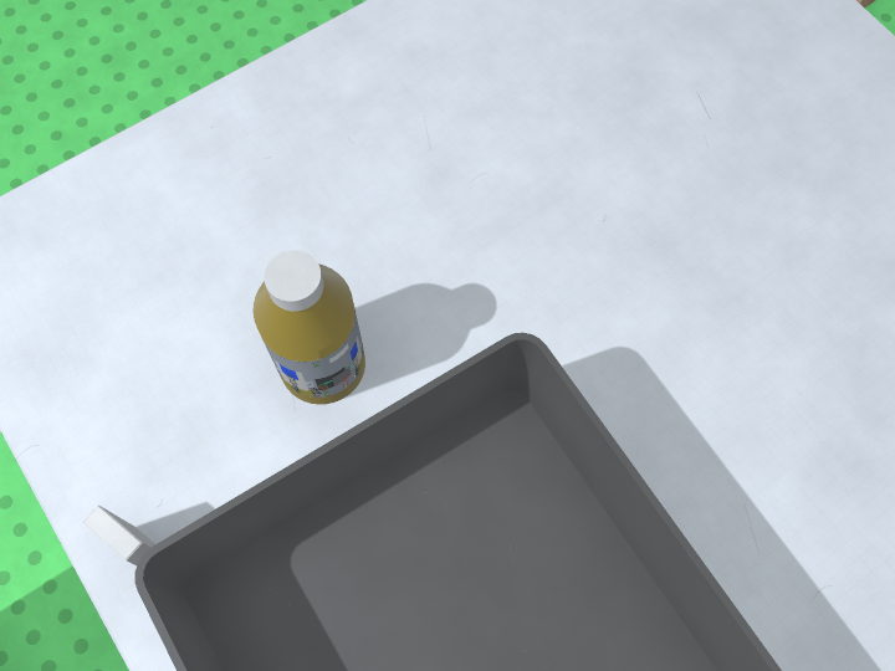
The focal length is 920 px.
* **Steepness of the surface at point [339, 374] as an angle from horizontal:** 90 deg
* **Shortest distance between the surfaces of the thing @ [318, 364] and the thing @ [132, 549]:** 124 mm
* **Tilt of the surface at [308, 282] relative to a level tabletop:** 1 deg
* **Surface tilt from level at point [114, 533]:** 0 deg
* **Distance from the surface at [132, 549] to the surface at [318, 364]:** 142 mm
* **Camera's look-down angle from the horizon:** 68 deg
